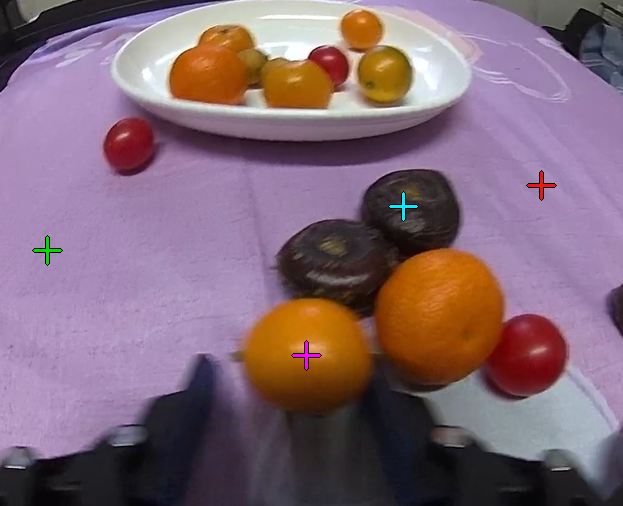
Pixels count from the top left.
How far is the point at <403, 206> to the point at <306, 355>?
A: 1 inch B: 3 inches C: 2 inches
B
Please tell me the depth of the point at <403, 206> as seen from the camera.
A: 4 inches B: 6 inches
B
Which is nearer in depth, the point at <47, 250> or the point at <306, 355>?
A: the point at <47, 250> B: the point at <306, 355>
B
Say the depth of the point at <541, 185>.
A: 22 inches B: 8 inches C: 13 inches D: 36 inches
B
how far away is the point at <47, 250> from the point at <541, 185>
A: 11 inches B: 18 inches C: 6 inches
A
